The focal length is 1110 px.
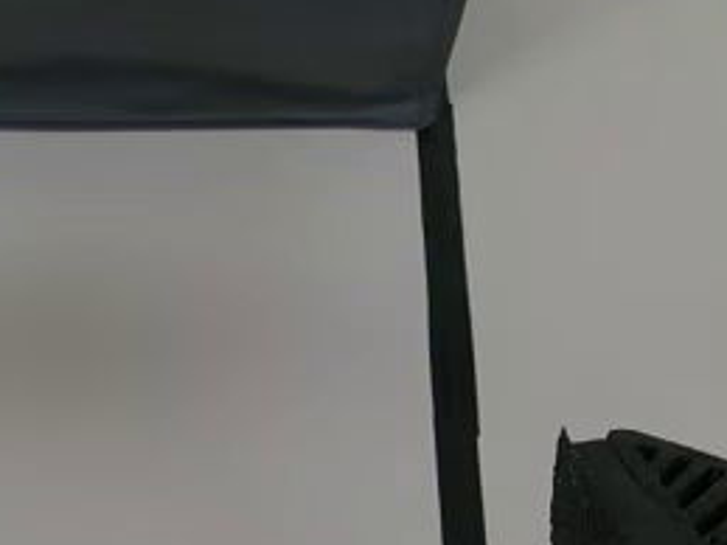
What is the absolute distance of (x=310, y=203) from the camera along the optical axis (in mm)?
523

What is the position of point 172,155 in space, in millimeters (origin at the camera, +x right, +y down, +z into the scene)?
(-91, -55, 528)

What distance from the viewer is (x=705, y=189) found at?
55.6 centimetres

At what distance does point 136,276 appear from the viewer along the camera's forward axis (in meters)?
0.492

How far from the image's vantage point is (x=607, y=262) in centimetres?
52.7

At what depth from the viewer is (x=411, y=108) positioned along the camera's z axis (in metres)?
0.545

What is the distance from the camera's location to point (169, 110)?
0.526 metres

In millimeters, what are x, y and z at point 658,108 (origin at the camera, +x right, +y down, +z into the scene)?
(146, -81, 579)

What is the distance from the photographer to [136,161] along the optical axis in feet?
1.719

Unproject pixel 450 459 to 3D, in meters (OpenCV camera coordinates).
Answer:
(0.036, 0.079, 0.466)

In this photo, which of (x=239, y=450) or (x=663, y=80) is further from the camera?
(x=663, y=80)

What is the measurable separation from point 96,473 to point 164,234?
0.391 ft

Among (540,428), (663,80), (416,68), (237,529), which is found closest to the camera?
(237,529)

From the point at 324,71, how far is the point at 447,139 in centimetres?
7.4

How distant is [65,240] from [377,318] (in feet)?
0.478

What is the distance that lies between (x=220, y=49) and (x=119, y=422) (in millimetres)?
170

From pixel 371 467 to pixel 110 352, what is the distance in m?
0.123

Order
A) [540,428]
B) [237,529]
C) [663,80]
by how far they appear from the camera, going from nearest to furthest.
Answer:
[237,529]
[540,428]
[663,80]

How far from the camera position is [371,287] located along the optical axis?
1.653ft

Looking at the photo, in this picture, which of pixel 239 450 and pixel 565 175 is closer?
pixel 239 450

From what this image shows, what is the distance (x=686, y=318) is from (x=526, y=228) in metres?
0.083

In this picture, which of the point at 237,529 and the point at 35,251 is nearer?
the point at 237,529

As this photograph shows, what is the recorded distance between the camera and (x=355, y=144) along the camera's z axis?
54.4cm
